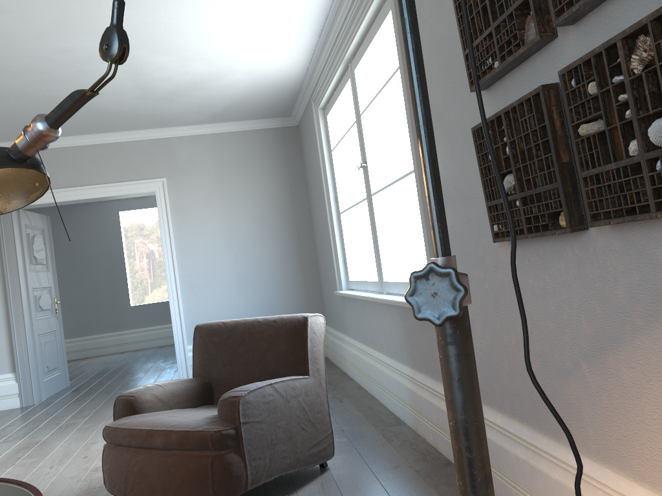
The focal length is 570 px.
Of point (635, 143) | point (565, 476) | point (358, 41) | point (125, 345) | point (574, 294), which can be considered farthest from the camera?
point (125, 345)

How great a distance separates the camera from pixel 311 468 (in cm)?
295

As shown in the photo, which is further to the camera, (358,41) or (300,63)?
(300,63)

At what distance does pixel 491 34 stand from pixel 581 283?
0.85 metres

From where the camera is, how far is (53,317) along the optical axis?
21.9 ft

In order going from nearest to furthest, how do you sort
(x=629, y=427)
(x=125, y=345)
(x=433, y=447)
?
(x=629, y=427), (x=433, y=447), (x=125, y=345)

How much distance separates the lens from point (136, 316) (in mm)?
9999

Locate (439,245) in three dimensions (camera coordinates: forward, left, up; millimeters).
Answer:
(519, -98, -1)

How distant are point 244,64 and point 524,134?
11.3ft

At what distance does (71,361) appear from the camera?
31.0ft

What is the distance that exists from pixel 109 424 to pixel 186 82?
10.5 feet

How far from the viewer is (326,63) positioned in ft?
15.2

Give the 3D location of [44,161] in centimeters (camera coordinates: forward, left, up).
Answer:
(608, 304, 88)

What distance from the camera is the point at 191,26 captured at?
3848 mm

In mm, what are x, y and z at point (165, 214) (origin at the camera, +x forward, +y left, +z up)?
(6242, 1798, 322)

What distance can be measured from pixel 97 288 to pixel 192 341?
14.7ft

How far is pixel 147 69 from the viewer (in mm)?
4505

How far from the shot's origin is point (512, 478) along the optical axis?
84.9 inches

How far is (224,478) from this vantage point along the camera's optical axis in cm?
227

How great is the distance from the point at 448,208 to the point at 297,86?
3305 millimetres

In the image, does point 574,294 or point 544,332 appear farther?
point 544,332

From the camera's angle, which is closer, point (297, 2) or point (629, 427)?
point (629, 427)

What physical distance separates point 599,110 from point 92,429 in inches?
171
